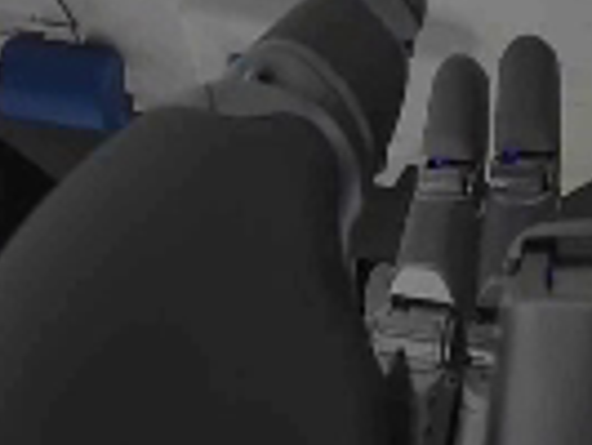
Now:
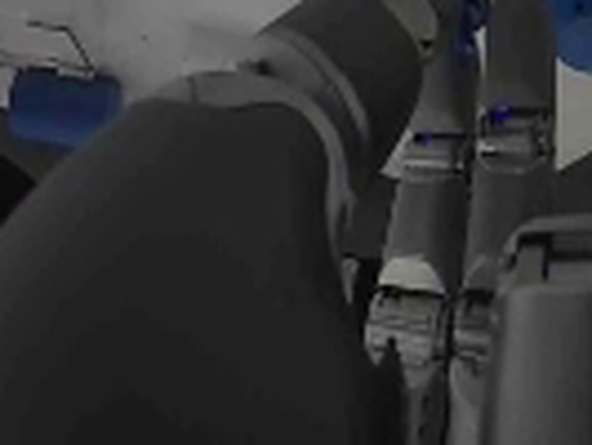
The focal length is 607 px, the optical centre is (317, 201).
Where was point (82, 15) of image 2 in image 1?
out of view
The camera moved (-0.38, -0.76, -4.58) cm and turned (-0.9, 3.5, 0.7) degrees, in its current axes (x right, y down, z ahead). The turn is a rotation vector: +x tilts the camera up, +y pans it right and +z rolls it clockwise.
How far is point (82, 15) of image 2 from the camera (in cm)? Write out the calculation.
Match in image 1: out of view, so can't triangulate
Estimated depth: about 21.6 cm
